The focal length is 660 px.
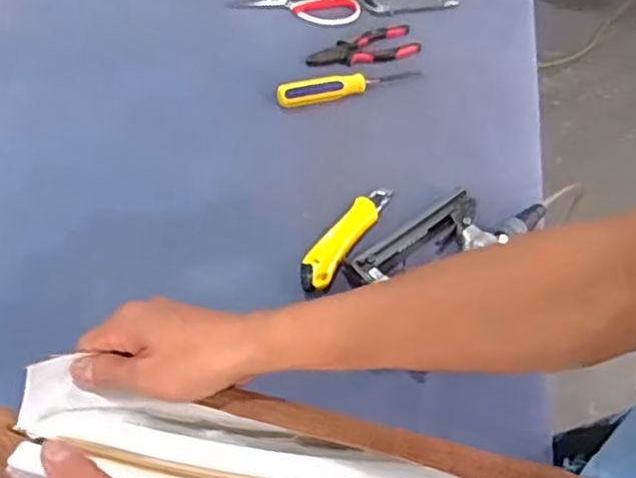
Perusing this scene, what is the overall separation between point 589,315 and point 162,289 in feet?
1.53

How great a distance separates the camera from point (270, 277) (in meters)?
0.72

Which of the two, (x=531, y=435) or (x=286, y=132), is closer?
(x=531, y=435)

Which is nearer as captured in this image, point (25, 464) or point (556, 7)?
point (25, 464)

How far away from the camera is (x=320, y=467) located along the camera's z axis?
424 millimetres

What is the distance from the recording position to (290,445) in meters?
0.43

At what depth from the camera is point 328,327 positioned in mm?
404

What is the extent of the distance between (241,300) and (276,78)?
1.035 ft

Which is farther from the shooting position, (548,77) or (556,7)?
(556,7)

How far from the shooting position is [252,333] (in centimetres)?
40.8

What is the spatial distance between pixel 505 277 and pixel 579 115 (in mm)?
1657

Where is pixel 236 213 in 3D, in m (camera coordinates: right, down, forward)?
(-0.093, -0.029, 0.754)

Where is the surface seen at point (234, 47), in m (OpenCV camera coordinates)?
(-0.112, -0.257, 0.883)

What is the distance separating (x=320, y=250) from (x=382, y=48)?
331mm

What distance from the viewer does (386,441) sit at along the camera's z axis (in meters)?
0.41

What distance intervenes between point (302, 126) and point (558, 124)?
4.194 feet

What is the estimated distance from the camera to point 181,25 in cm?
89.9

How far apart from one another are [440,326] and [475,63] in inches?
25.02

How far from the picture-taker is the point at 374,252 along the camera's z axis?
0.73 metres

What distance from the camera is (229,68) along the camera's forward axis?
86.3 centimetres

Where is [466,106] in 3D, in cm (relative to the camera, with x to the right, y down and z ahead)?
(19.8, -17.7, 88.6)

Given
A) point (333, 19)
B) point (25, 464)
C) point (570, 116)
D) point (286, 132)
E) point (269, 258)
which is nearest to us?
point (25, 464)

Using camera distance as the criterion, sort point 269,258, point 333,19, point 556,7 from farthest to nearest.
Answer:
point 556,7 > point 333,19 > point 269,258
